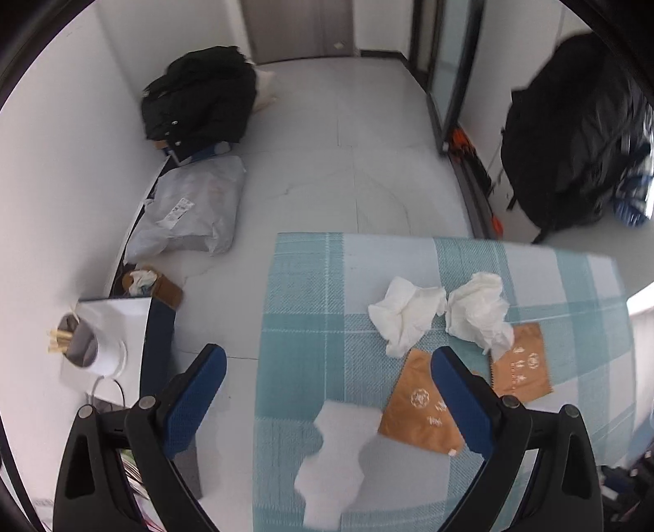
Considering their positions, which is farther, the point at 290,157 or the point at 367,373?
the point at 290,157

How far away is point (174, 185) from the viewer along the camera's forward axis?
70.0cm

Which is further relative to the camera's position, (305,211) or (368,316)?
(305,211)

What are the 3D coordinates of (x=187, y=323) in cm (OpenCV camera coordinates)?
(-38.7, 15.6, 61.4)

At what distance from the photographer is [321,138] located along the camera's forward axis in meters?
0.96

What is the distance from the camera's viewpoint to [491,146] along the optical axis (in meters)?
0.65

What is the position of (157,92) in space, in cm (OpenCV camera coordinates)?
(-58.8, -62.0, 58.4)

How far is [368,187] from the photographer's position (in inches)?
31.74

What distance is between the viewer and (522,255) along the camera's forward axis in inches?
7.42

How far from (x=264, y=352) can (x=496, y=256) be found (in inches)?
8.15

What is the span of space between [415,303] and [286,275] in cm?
9.7

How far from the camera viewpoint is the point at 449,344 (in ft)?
0.53

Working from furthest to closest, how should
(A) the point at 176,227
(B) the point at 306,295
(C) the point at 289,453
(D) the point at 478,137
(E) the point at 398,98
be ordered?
1. (E) the point at 398,98
2. (D) the point at 478,137
3. (A) the point at 176,227
4. (B) the point at 306,295
5. (C) the point at 289,453

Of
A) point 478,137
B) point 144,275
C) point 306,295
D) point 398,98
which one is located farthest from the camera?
point 398,98

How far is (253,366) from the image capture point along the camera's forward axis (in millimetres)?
558

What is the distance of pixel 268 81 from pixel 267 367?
1249mm

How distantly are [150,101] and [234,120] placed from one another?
0.36 metres

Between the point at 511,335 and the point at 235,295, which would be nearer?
the point at 511,335

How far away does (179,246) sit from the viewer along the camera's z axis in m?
0.66

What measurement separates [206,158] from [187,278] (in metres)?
0.54

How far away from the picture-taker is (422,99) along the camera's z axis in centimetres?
114.8

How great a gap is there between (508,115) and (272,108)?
1.12m

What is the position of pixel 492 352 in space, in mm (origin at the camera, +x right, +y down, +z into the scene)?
(118, 60, 145)
